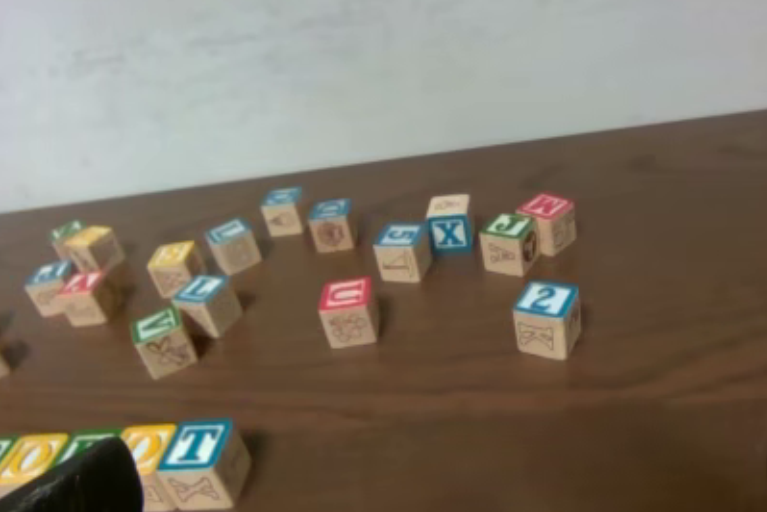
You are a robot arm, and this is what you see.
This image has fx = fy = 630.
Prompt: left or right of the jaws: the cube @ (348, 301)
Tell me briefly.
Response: Left, that's it.

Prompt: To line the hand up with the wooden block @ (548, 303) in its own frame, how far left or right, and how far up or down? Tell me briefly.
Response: Move 61 mm to the right and 98 mm down.

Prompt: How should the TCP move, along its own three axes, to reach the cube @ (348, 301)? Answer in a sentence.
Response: The gripper should go 54 mm to the left, 115 mm down and 261 mm forward.

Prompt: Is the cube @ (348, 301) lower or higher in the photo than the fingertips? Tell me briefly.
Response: In the photo, the cube @ (348, 301) appears higher than the fingertips.

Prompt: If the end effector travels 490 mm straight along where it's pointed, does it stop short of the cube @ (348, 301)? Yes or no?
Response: No

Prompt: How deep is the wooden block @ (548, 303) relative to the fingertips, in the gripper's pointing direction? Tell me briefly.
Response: Approx. 228 mm.

